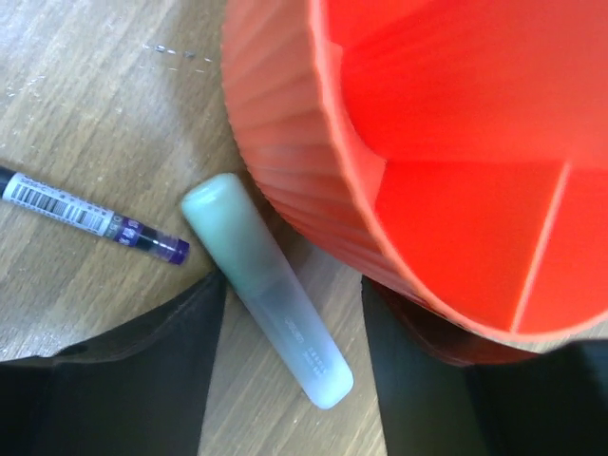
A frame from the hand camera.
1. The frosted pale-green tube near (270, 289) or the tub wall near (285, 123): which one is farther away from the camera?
The frosted pale-green tube.
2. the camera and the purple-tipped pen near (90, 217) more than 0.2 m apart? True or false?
False.
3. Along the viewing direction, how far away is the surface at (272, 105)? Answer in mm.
78 mm.
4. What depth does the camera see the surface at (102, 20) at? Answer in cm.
12 cm.
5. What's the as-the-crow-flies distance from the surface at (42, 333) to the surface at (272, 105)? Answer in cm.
12 cm.
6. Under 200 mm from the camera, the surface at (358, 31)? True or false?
True.
